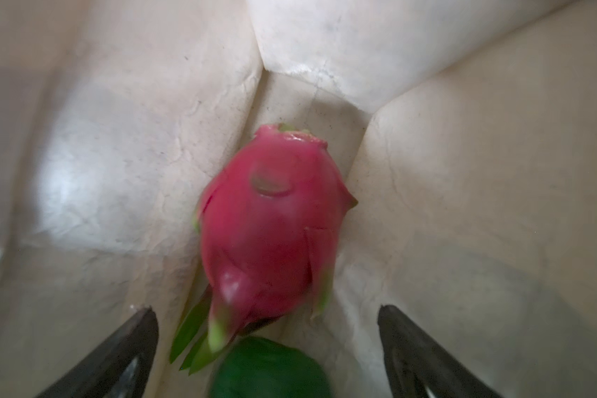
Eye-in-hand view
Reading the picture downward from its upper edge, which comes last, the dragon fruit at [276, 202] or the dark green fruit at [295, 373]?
the dark green fruit
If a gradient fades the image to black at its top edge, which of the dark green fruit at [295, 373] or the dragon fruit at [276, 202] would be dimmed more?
the dragon fruit
